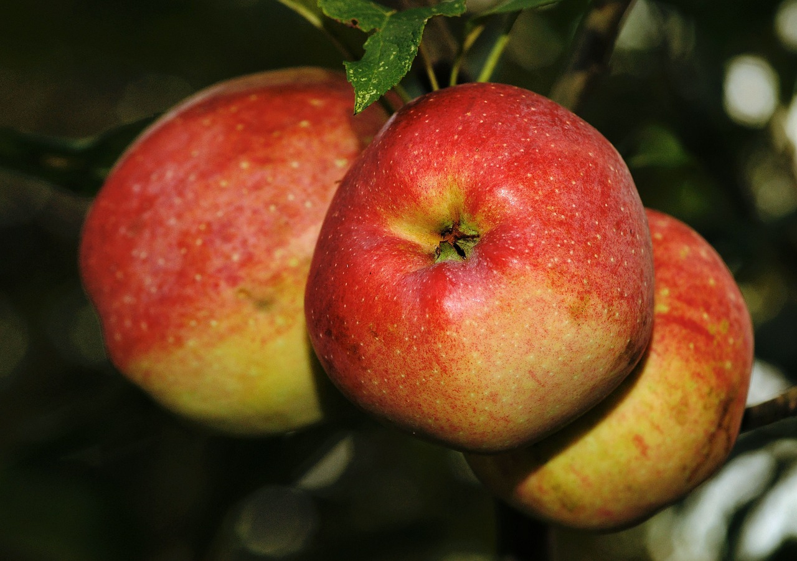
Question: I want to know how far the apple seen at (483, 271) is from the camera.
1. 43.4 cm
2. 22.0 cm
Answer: 2

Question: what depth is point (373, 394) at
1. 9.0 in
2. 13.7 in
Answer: 1

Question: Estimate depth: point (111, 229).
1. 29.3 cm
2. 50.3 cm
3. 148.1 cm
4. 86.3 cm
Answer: 1

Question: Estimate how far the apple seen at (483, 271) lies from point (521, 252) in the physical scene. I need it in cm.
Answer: 0.8 cm.

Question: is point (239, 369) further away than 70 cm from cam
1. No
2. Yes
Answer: 1

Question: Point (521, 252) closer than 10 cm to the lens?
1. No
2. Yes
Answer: 1

